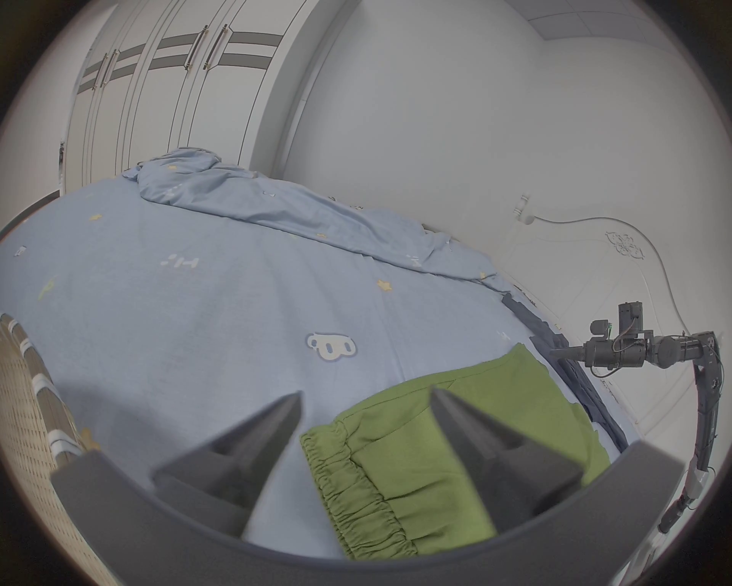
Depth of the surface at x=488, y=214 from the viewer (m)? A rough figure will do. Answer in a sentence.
The picture puts the surface at x=488, y=214 at a depth of 1.31 metres.
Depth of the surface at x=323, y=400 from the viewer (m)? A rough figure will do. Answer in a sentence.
The picture puts the surface at x=323, y=400 at a depth of 0.15 metres.
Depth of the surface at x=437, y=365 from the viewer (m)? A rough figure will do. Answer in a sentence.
The picture puts the surface at x=437, y=365 at a depth of 0.23 metres.
